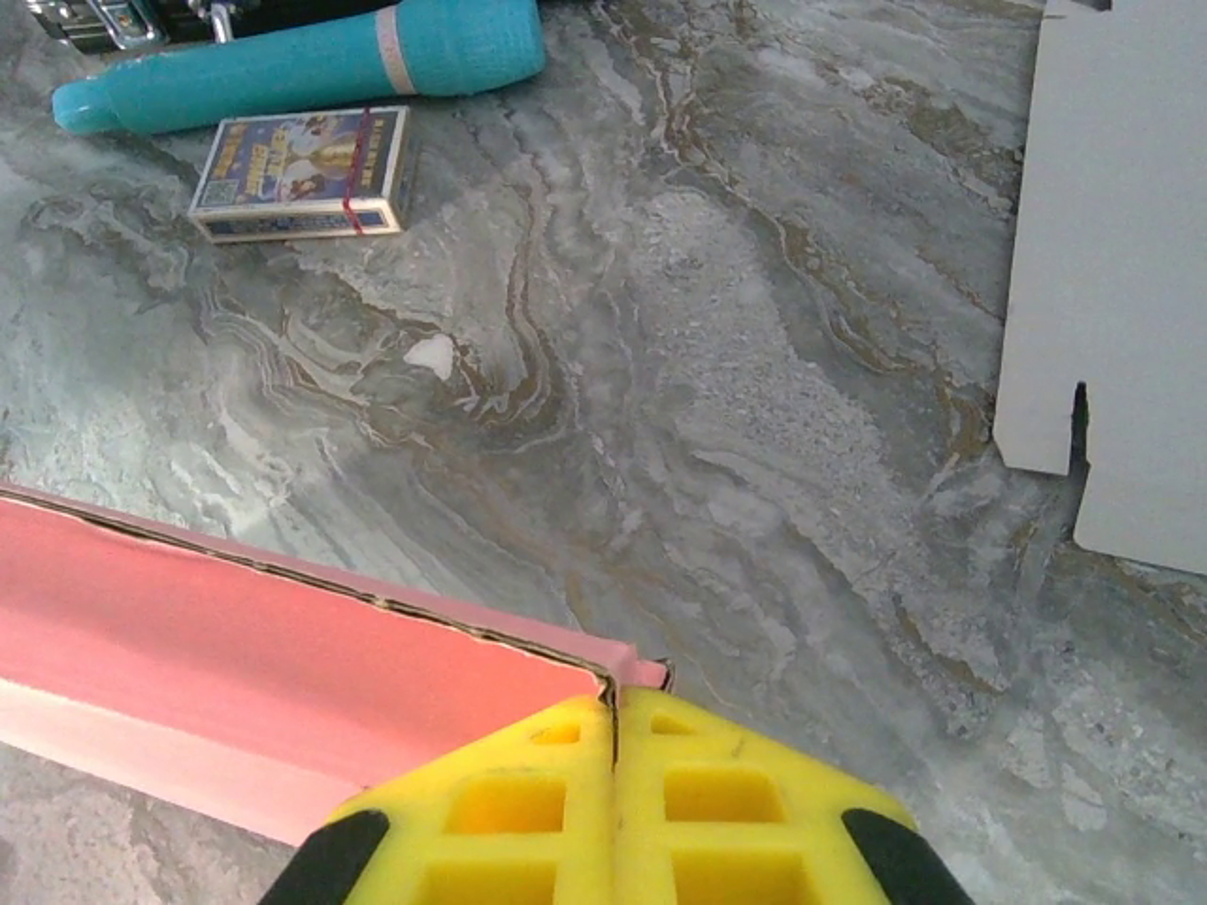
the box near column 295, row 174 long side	0.092 meters
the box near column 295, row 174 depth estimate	0.314 meters
